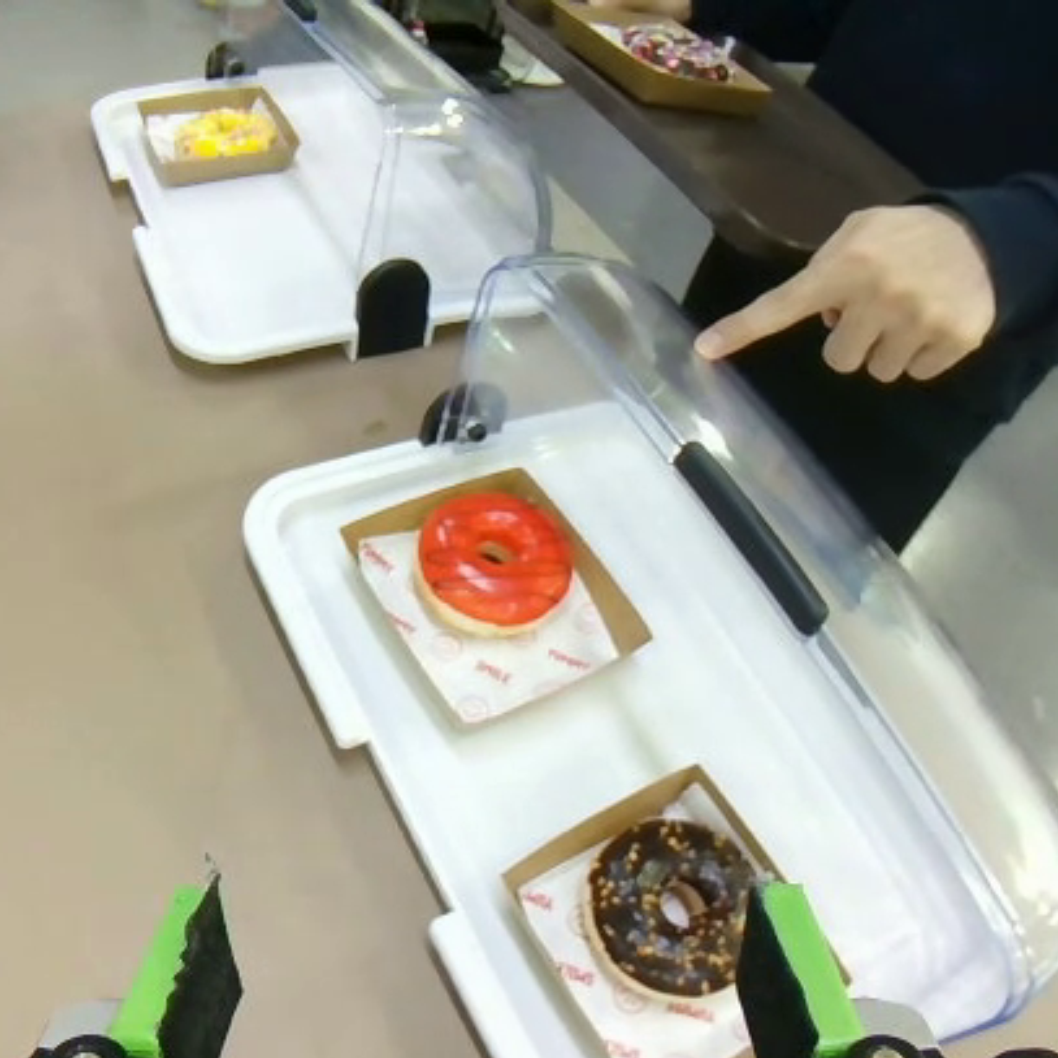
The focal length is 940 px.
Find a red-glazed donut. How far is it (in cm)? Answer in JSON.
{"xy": [497, 565], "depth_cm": 52.6}
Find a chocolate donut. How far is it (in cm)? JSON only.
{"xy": [664, 859], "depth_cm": 44.7}
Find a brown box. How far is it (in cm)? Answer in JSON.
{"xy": [739, 97], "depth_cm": 57.0}
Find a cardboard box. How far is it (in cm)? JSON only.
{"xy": [625, 625], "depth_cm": 53.3}
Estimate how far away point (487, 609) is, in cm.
51.5
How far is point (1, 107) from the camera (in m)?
2.253
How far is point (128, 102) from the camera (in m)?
0.781
